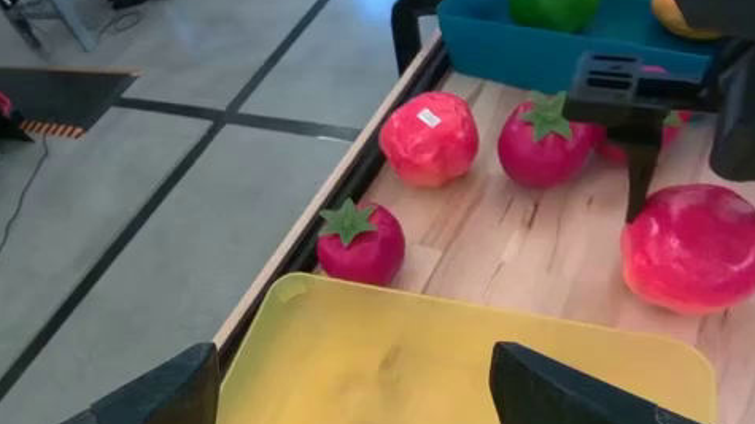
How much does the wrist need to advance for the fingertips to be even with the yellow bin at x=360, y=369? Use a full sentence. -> To be level with the yellow bin at x=360, y=369, the gripper must still advance 9.2 in.
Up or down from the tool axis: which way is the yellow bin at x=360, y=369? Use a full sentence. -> In the tool frame, the vertical direction toward the yellow bin at x=360, y=369 is down.
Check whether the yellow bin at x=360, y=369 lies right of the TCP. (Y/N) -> Y
